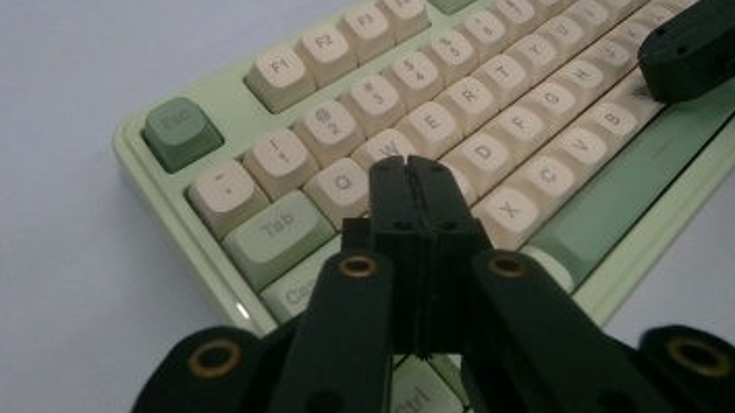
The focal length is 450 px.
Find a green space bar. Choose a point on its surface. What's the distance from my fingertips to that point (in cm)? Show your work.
Where the fingertips would meet: at (395, 198), depth ≈ 11.4 cm
Green space bar: at (590, 223), depth ≈ 13.5 cm
Forward = object depth - fingertip depth = 13.5 - 11.4 = 2.1 cm
Right of the fingertips ≈ 6.1 cm
Down from the fingertips ≈ 0.9 cm
Straight-line distance = √(forward² + right² + down²) = √(2.1² + 6.1² + 0.9²) = 6.5 cm
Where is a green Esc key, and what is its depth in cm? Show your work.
Position in the image: (181, 135)
Edges: (150, 148), (204, 116)
Size in pixels = √((204 - 150)² + (148 - 116)²) = 63 px
Real size ≈ 1.9 cm
Depth = focal length · real size / size in pixels = 450 · 1.9 / 63 = 13.6 cm
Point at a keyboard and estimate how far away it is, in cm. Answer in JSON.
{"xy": [468, 69], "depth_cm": 16.7}
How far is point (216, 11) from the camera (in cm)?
22.3
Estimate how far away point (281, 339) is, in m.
0.064
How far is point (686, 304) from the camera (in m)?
0.151
